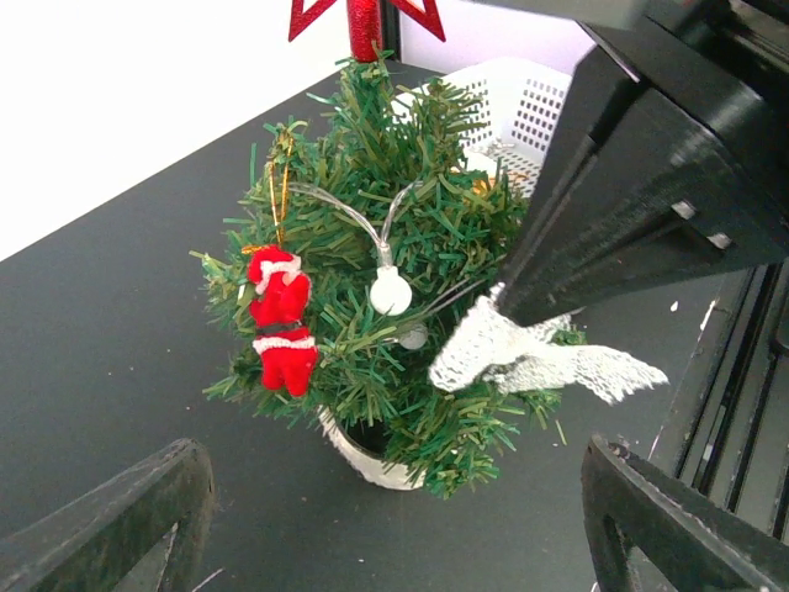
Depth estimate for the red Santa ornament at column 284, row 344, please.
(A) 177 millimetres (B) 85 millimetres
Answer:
(A)
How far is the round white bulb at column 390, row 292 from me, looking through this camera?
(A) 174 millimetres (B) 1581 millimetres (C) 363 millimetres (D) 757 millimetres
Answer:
(A)
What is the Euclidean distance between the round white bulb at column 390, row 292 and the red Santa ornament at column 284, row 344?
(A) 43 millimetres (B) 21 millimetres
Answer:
(A)
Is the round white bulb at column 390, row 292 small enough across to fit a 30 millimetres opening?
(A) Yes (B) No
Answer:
(A)
